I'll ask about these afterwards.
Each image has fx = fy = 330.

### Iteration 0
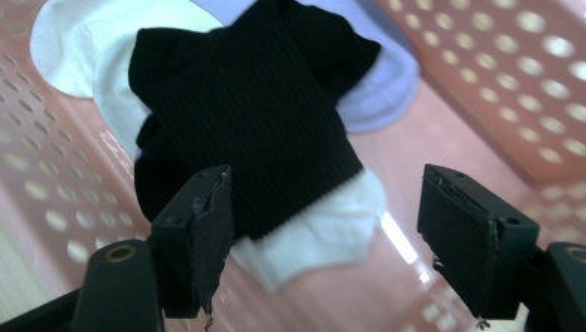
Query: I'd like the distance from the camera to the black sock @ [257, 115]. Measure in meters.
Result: Approximately 0.171 meters.
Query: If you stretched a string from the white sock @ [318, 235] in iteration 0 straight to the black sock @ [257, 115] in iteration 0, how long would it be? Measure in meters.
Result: Approximately 0.074 meters.
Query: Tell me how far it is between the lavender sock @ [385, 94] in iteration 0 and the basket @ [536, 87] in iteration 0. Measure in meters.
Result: Approximately 0.073 meters.

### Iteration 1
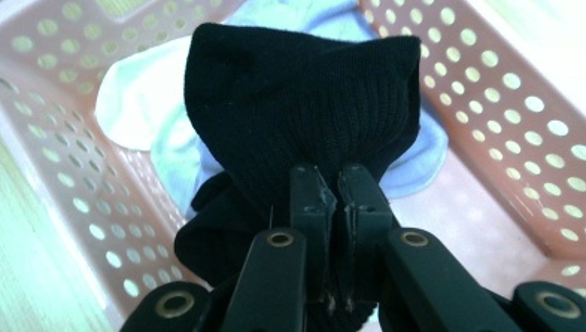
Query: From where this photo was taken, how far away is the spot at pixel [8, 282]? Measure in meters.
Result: Approximately 0.213 meters.
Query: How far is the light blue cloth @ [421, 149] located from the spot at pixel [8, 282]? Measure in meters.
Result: Approximately 0.283 meters.

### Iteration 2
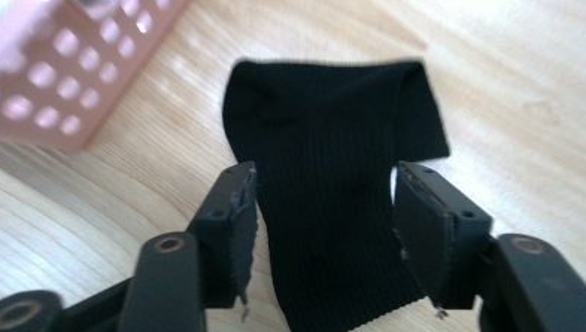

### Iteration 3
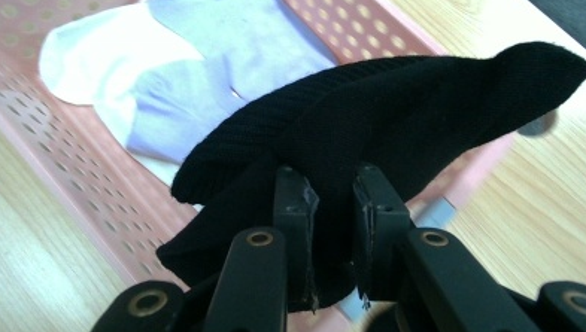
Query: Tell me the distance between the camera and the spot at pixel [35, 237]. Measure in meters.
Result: Approximately 0.240 meters.
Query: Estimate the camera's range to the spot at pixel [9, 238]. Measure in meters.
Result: Approximately 0.240 meters.
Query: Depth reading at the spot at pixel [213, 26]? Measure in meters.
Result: Approximately 0.272 meters.
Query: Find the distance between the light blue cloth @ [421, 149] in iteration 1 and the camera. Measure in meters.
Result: Approximately 0.209 meters.
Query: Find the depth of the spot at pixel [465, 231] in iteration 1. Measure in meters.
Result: Approximately 0.205 meters.
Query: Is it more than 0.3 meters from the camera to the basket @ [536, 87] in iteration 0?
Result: No.
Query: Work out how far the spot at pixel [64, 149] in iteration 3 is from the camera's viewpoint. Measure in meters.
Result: Approximately 0.206 meters.
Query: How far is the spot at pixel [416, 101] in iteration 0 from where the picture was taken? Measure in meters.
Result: Approximately 0.198 meters.
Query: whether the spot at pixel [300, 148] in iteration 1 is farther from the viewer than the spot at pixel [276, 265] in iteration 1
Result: Yes.
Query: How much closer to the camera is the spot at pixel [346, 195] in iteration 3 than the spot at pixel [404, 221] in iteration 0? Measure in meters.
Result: 0.092 meters.
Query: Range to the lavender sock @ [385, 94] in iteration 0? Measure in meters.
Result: Approximately 0.193 meters.
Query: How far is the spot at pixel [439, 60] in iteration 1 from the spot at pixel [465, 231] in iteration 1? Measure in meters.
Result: Approximately 0.109 meters.
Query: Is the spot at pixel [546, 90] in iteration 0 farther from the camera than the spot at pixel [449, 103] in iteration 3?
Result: Yes.
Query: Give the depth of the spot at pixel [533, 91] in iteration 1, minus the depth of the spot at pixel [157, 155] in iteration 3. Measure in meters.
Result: -0.096 meters.
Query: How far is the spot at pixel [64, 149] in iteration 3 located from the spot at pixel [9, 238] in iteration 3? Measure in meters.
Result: Approximately 0.097 meters.
